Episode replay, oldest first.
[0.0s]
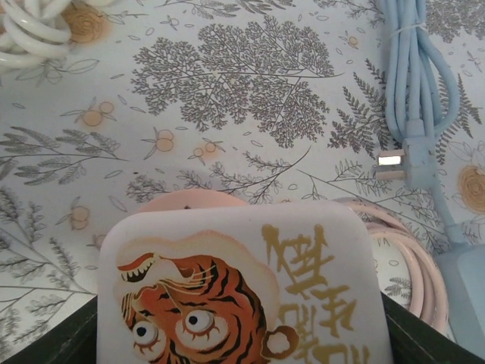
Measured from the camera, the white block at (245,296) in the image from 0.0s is 0.06 m away.
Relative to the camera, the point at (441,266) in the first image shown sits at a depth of 0.23 m.
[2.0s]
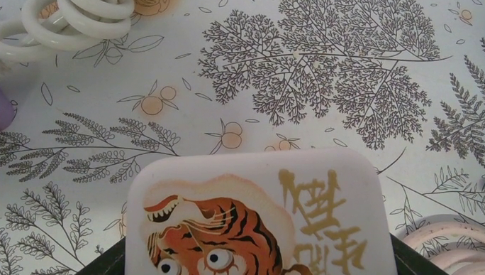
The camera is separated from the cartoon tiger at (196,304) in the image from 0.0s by 0.06 m.
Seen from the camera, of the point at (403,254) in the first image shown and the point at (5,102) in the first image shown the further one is the point at (403,254) in the first image shown.
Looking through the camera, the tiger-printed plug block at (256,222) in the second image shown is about 0.06 m away.
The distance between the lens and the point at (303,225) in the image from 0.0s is 0.07 m.
